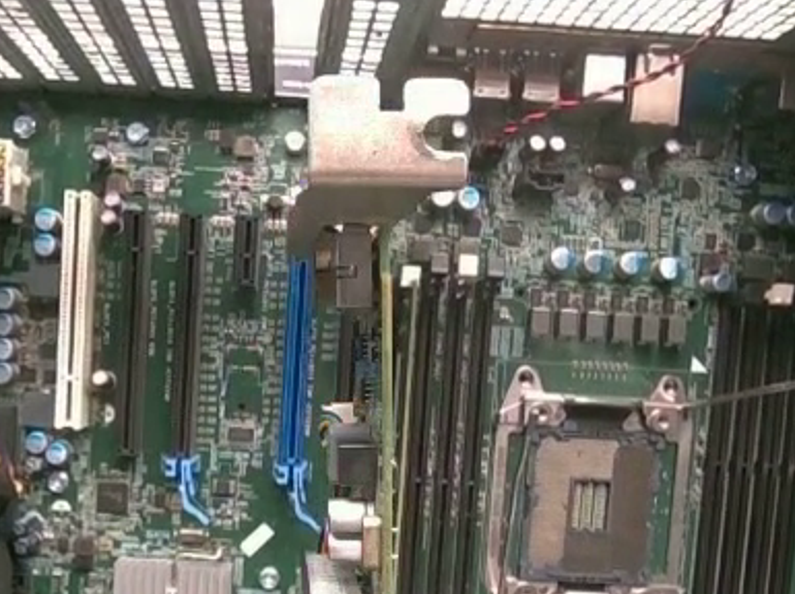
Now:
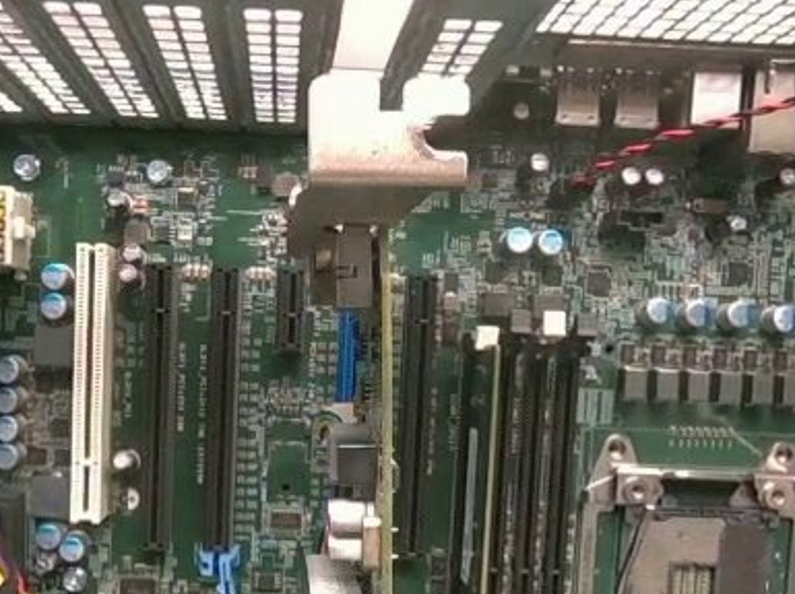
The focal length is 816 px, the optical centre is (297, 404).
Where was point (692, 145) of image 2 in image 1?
[592, 118]
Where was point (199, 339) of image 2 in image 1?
[168, 276]
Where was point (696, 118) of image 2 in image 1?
[585, 92]
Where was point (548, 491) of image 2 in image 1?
[465, 414]
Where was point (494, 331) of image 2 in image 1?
[416, 270]
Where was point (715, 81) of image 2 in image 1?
[604, 62]
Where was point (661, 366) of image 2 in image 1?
[565, 307]
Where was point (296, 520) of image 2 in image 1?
[249, 434]
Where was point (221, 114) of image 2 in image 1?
[189, 83]
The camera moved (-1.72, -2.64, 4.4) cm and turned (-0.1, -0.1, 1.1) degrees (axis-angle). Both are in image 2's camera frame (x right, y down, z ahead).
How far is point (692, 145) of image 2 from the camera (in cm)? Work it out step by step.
Same point in image 1: (592, 118)
Lens distortion: small
With the camera's turn undone = (592, 118) rotated by (0.1, 0.1, -1.1) degrees = (588, 111)
Shift in x = 588 - 692 = -104 px
Pixels from centre = 588 - 297 = 291 px
Depth = (focal length * move right - pixels from centre * move ahead) / shift = (816 * (-1.72) - 291 * 4.4) / (-104) = (-1403.52 - 1280.4) / (-104) = -2683.92 / (-104) = 25.8 cm
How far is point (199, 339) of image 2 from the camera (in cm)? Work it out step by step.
Same point in image 1: (168, 276)
Lens distortion: small
With the camera's turn undone = (168, 276) rotated by (0.1, 0.1, -1.1) degrees = (167, 277)
Shift in y = 277 - 339 = -62 px
Pixels from centre = 277 - 404 = -127 px
Depth = (focal length * move down - pixels from centre * move ahead) / shift = (816 * (-2.64) - (-127) * 4.4) / (-62) = (-2154.24 - (-558.8)) / (-62) = -1595.44 / (-62) = 25.7 cm
